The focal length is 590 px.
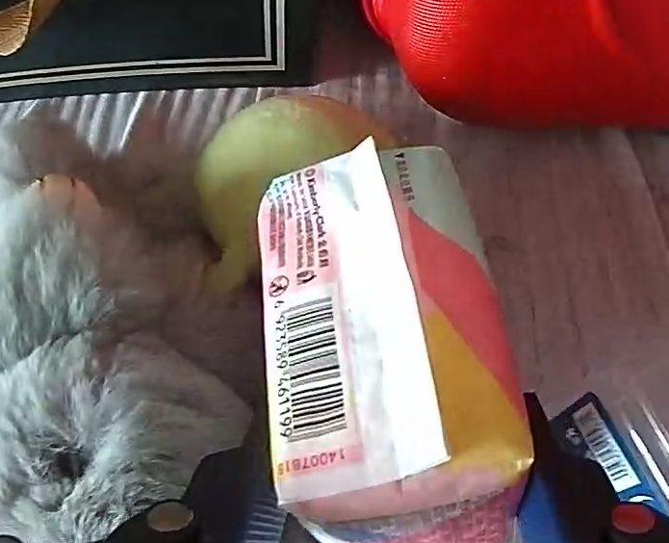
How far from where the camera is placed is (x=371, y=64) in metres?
0.240

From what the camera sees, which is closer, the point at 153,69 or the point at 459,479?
the point at 459,479

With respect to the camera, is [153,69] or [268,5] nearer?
[268,5]

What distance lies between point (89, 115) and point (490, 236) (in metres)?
0.169

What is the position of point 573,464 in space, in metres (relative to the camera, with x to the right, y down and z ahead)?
(0.038, 0.032, 0.087)

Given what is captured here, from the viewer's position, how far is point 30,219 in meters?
0.119

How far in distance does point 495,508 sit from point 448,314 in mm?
35

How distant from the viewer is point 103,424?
0.108 m

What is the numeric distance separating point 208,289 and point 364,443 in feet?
0.261

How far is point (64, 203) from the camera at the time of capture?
4.92 inches

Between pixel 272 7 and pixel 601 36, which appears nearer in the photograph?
pixel 601 36

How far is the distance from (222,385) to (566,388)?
0.114 meters

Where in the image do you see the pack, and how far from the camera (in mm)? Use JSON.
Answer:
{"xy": [388, 365], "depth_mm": 88}

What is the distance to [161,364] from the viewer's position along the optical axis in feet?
0.393

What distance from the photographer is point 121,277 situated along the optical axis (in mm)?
125

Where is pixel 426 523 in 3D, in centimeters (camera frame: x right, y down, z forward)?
(1.5, 4.2, 9.2)

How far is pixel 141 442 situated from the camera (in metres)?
0.108

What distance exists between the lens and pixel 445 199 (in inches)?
4.16
